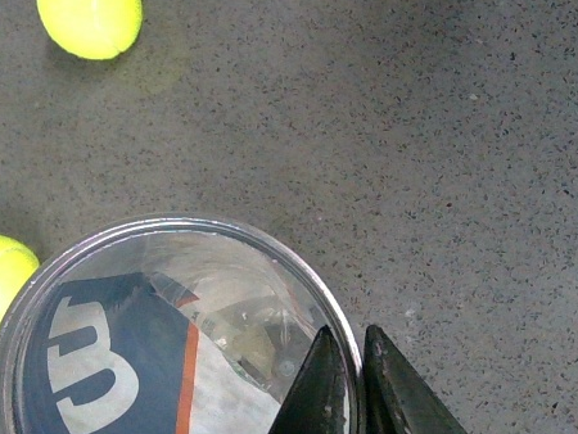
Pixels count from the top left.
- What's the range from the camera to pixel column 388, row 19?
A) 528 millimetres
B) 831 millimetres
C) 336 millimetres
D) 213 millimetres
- C
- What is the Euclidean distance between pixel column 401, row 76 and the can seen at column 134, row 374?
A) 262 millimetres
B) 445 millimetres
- A
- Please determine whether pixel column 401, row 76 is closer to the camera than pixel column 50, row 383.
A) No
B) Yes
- A
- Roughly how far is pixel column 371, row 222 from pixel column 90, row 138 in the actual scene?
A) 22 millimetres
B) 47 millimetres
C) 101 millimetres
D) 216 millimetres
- D
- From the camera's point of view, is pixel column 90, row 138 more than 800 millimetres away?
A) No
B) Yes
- A
